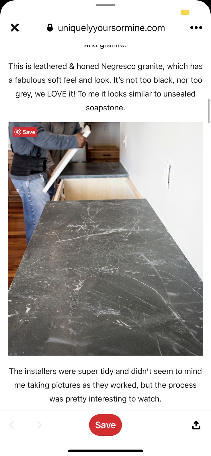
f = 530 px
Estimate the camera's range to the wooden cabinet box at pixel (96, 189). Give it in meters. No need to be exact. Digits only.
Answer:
4.24
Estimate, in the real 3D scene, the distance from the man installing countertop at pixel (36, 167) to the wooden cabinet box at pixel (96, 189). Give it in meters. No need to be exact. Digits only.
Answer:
0.50
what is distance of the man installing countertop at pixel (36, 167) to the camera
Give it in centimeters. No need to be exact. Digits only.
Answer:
413
